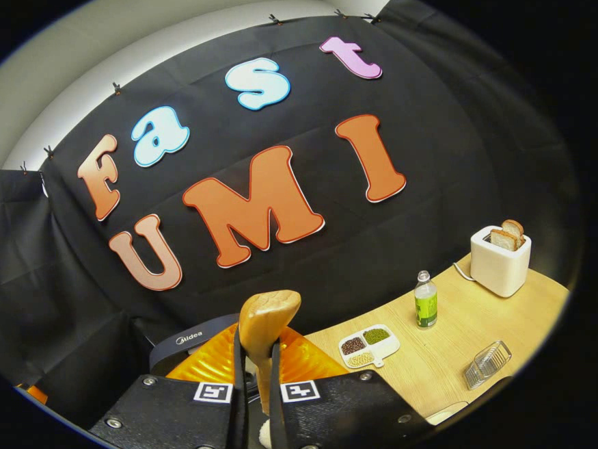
Looking at the pale wooden spoon at 265,330 and pixel 247,153, the camera sits closer to the pale wooden spoon at 265,330.
From the viewpoint of this photo, pixel 85,319 is 18.1 inches away.
A string stretched from the pale wooden spoon at 265,330 to pixel 203,160 would measure 24.9 inches.
Of pixel 309,251 and pixel 262,307, the camera is farther from pixel 309,251.
